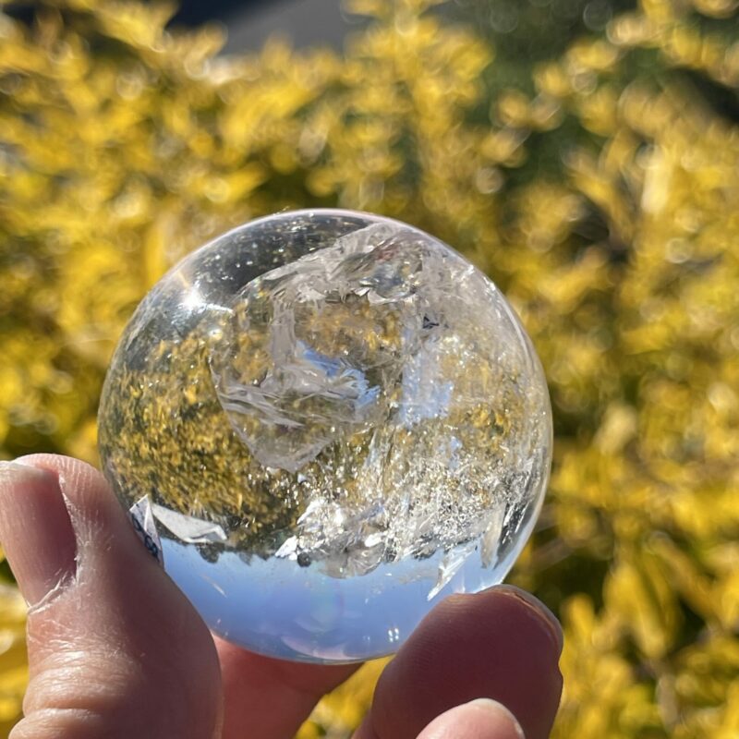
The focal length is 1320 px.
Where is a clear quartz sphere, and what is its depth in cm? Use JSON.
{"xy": [328, 431], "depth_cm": 13.8}
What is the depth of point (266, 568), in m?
0.137
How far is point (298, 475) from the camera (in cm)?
13.6
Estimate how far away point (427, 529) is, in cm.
13.7
